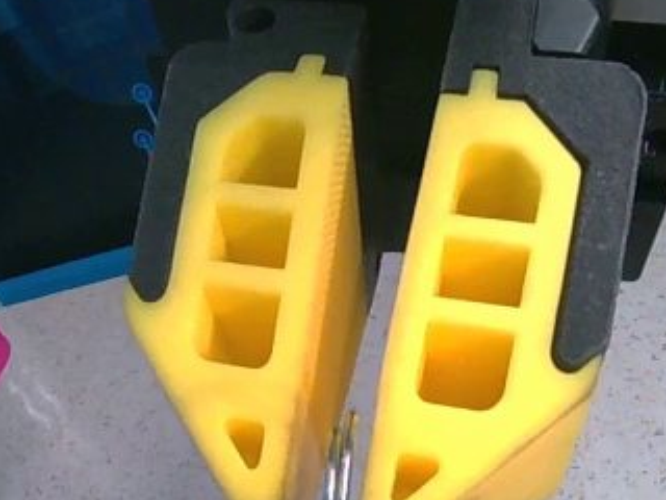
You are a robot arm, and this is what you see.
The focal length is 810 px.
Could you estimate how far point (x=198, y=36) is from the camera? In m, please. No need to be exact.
0.14 m
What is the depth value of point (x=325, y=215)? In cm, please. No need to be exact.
11 cm
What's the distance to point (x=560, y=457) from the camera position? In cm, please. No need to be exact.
10 cm
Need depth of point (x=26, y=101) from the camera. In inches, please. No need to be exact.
28 in
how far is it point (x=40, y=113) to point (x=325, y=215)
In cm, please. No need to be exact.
67 cm
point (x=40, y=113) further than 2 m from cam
No
